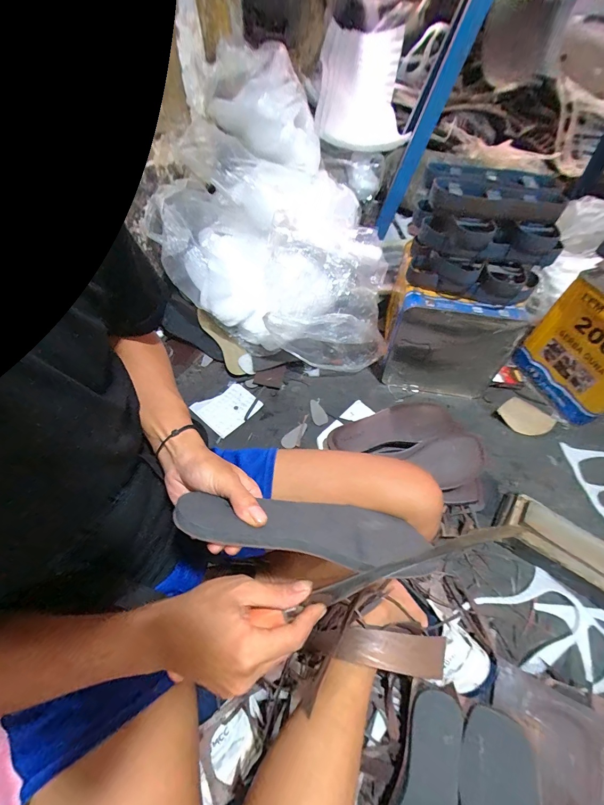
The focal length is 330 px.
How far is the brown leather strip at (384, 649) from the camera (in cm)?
40.6
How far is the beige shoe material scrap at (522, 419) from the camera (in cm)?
75.5
